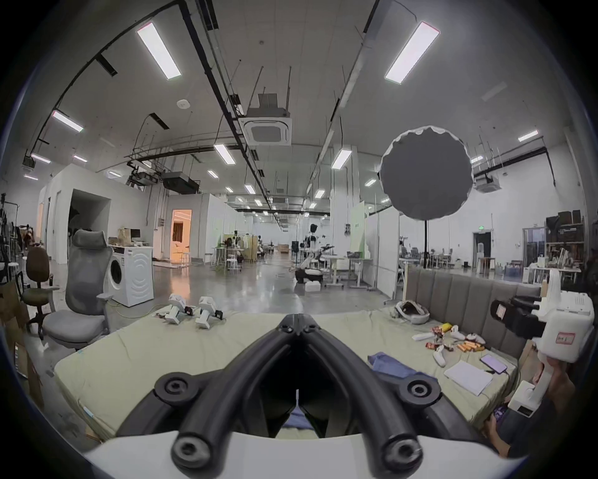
the spot at column 245, row 150 depth (from camera) = 4.75 meters
far object the spot at column 186, row 110 vs the spot at column 430, row 191 = the spot at column 186, row 110
the spot at column 168, row 256 rearward offset from the spot at column 242, row 333 = 5.38 meters
sensor-to-spot at column 439, row 273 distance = 0.99 meters
distance from camera to the spot at column 325, row 289 = 4.07 meters
the spot at column 325, row 289 distance from the spot at column 168, row 256 = 6.65 meters
